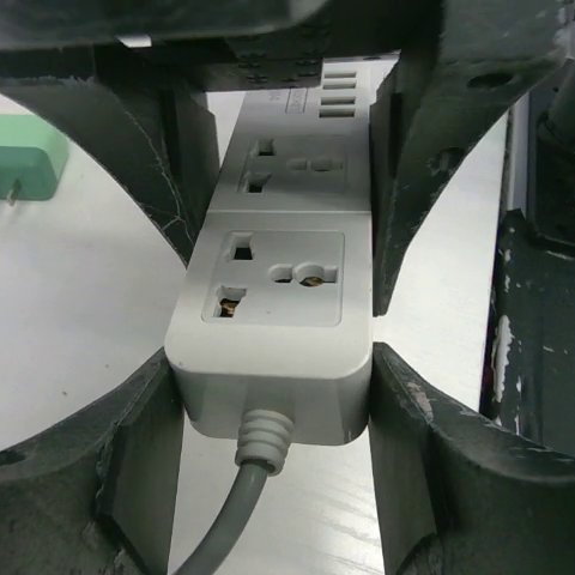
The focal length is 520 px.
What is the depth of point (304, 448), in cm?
21.3
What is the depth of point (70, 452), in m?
0.07
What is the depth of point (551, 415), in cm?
22.5
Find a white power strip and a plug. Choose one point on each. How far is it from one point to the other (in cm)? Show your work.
White power strip: pixel (267, 344), depth ≈ 11.8 cm
Plug: pixel (17, 156), depth ≈ 27.2 cm
Offset in the image plane ≈ 16.0 cm
Depth offset = 27.2 − 11.8 = 15.4 cm
Straight-line distance = √(offset in the image plane² + depth offset²) = √(16.0² + 15.4²) = 22.2 cm
